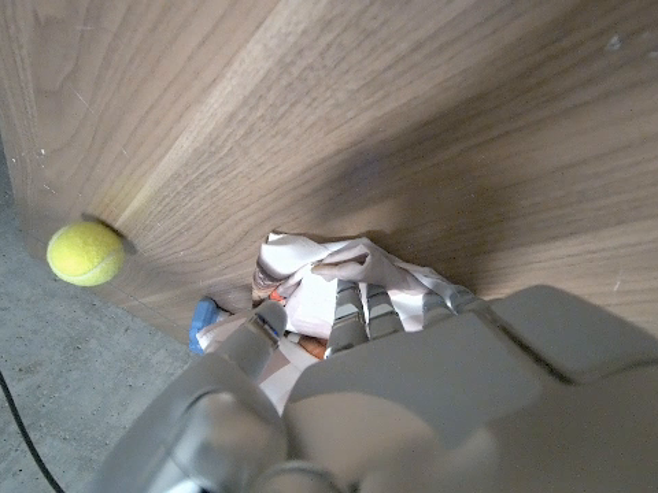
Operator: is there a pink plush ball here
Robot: Nope
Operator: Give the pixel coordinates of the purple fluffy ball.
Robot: Purple fluffy ball not visible
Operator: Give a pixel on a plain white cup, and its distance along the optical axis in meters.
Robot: No plain white cup in this image
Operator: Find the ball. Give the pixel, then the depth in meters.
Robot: (87, 254), 0.381 m
